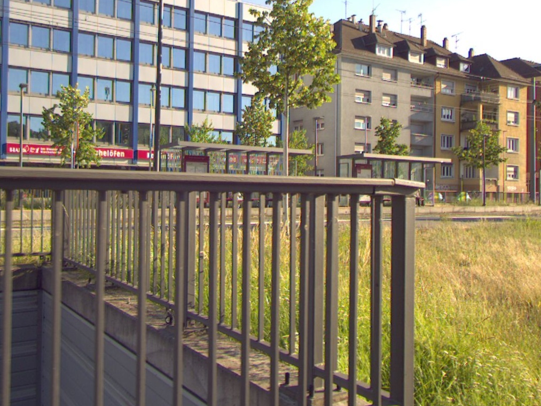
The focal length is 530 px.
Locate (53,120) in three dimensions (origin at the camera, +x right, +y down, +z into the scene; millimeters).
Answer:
(-9199, -3337, 21273)

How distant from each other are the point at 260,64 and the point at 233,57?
0.58 m

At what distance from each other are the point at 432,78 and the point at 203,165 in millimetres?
49074

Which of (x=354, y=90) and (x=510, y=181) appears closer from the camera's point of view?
(x=354, y=90)

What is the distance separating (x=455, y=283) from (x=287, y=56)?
15.4ft

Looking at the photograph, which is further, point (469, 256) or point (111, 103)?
point (111, 103)

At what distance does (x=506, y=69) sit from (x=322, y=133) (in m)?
30.0

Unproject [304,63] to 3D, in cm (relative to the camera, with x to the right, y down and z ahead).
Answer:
(64, -254, 1005)

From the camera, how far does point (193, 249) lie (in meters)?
3.47

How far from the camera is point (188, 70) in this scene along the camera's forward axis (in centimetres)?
4477

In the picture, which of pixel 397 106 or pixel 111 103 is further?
pixel 397 106

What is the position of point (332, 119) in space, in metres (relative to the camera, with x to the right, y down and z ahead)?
(6.44, -8.48, 56.59)

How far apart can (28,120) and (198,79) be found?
593 inches

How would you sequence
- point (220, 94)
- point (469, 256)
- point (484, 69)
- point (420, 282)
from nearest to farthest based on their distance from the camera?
1. point (420, 282)
2. point (469, 256)
3. point (220, 94)
4. point (484, 69)

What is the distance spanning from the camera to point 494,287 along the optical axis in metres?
7.50

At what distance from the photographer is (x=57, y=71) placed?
128 feet

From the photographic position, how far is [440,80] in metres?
66.9

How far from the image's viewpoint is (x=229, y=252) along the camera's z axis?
3.59 metres

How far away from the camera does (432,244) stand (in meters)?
10.9

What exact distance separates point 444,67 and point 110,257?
6871 cm

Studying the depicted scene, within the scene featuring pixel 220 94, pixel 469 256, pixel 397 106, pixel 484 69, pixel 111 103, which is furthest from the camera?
pixel 484 69

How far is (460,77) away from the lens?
69099mm

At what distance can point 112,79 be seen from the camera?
4088cm
